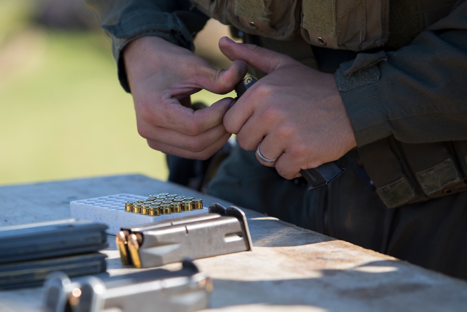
Prompt: Estimate depth: the white plastic ammo tray. [centimetres] Roughly is fine.
Response: Around 76 cm.

Prompt: Estimate depth: the pistol magazine @ (x=185, y=237). [centimetres] Roughly is fine.
Response: Around 68 cm.

Prompt: Estimate depth: the point at (x=180, y=75). [centimetres] Roughly is fine.
Response: Around 88 cm.

Prompt: Estimate depth: the point at (x=408, y=127). [centimetres] Roughly is fine.
Response: Around 78 cm.

Prompt: Estimate depth: the point at (x=221, y=249). [centimetres] Roughly is fine.
Response: Around 70 cm.

Prompt: Estimate depth: the point at (x=120, y=9). [centimetres] Roughly is fine.
Response: Around 101 cm.

Prompt: In the actual world, the white plastic ammo tray @ (x=118, y=213) is how far from the pistol magazine @ (x=185, y=237)? [centimetres] Roughly is fine.
Response: Roughly 11 cm.

Prompt: How far is the point at (x=408, y=127) away from the point at (x=120, y=9)? [centimetres] Roughly is fine.
Response: I get 42 cm.

